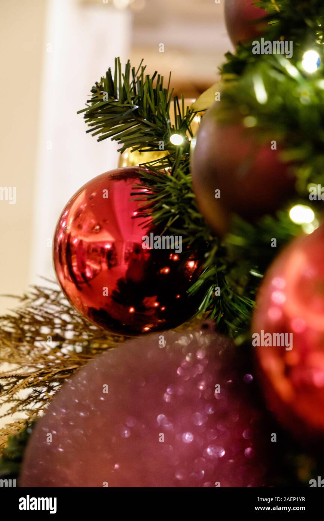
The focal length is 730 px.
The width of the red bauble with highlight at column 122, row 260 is 7.3 cm.
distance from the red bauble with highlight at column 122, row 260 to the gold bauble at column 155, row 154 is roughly 12.5 cm
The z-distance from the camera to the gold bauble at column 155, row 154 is 43.7 cm.
